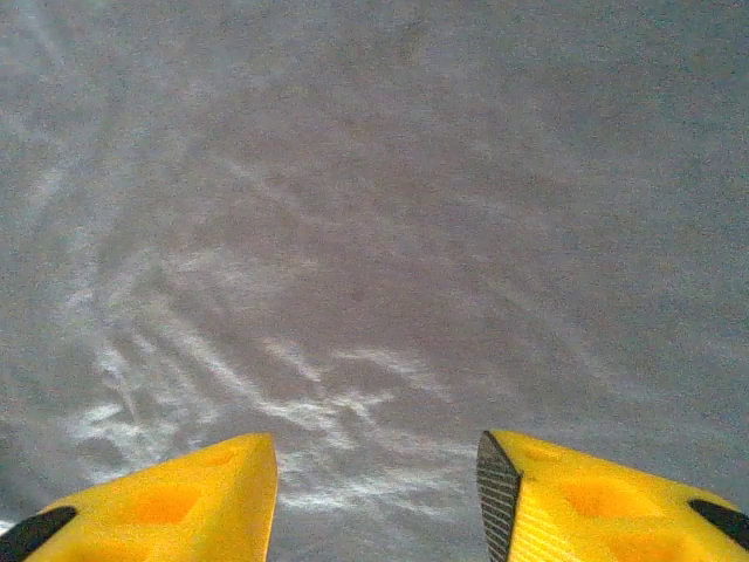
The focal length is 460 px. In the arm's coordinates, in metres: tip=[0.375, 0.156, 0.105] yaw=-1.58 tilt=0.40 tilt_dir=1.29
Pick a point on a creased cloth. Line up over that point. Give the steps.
Creased cloth: at (375, 234)
Where the gripper would land: (468, 296)
Gap right in the picture ~ -0.037 m
Gap up in the picture ~ 0.021 m
Picture right, in the arm's axes = (cos(yaw), sin(yaw)) = (cos(-1.58), sin(-1.58)) = (-0.009, -1.000)
Picture up, in the arm's axes = (-sin(yaw), cos(yaw)) = (1.000, -0.009)
Move = gap right * picture right + gap up * picture up = -0.037 * (-0.009, -1.000) + 0.021 * (1.000, -0.009) = (0.021, 0.037) m
New position = tip + move = (0.375, 0.156) + (0.021, 0.037) = (0.396, 0.193) m
Distance to move = sqrt(0.021**2 + 0.037**2) = 0.043 m
Lined up already (within 0.02 m)? 0.043 >= 0.02, so no
